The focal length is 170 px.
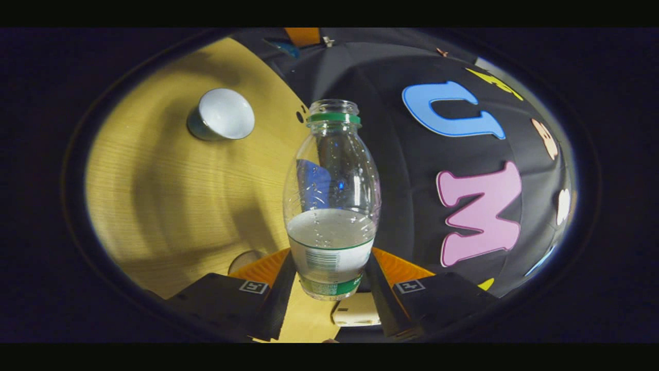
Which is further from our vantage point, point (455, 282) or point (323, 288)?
point (323, 288)

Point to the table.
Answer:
[170,196]

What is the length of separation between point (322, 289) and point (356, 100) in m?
0.661

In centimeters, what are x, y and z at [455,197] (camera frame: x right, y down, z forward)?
(42.9, -1.7, 43.9)

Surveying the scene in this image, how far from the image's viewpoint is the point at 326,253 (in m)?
0.099

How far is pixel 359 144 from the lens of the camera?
0.314 feet

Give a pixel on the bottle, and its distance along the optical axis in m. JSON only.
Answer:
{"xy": [332, 206], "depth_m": 0.092}

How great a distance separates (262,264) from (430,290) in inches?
4.38

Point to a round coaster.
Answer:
(246, 260)

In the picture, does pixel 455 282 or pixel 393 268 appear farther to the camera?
pixel 393 268

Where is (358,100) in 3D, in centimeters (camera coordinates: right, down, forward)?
(12.3, -42.7, 52.3)

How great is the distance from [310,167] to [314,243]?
5.0 centimetres

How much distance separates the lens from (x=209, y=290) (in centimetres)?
6.1

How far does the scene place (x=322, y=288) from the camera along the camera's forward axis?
11.7cm

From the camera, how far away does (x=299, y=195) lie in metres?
0.095

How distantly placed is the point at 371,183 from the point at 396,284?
0.069 metres

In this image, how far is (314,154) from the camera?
9.2 centimetres

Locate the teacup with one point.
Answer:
(222, 114)

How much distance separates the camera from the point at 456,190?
437 mm

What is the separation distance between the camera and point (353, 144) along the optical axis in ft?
0.306
